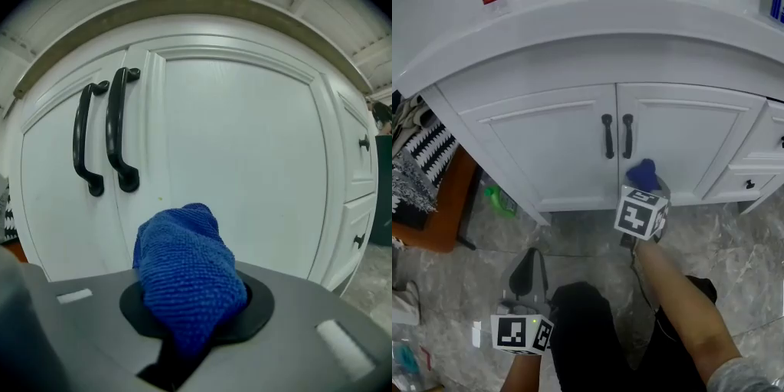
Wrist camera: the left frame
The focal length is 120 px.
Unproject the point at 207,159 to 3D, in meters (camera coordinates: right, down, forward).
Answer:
(0.025, -0.076, 0.235)

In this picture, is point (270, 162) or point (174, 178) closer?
point (270, 162)

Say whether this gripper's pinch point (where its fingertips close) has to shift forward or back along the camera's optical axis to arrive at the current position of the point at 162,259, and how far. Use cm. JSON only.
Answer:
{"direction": "back", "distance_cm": 5.4}

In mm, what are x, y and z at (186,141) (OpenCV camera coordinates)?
(-21, -121, 241)

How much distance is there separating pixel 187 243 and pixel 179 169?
21.4 centimetres

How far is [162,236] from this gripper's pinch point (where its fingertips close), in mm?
54

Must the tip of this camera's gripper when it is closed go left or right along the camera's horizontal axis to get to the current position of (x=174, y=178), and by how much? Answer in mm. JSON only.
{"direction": "left", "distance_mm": 43}

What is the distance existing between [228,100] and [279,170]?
0.187 metres

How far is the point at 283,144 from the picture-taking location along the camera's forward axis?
0.631ft

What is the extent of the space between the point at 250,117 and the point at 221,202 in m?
0.192

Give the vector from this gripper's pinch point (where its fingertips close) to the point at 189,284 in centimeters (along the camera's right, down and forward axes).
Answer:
(0.2, -1.7, -6.4)

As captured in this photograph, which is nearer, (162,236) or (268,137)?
(162,236)

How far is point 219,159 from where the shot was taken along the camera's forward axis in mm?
230

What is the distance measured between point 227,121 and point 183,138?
102mm

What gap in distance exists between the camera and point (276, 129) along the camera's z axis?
191 mm

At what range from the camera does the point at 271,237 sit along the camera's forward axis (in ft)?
0.734

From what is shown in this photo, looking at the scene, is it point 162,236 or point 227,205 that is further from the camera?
point 227,205

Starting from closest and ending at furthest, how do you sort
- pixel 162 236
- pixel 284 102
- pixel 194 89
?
pixel 162 236 → pixel 284 102 → pixel 194 89

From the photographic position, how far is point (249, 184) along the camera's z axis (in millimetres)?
221

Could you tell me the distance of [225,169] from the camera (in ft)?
0.753

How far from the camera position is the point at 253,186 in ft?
0.722

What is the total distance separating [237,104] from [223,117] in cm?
4.6

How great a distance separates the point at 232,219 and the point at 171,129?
24.5cm

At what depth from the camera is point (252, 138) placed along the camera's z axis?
207 millimetres

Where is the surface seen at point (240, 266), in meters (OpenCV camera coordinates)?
(0.034, 0.054, 0.077)

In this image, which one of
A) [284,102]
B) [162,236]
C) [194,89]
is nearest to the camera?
[162,236]

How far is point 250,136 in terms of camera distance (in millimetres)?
207
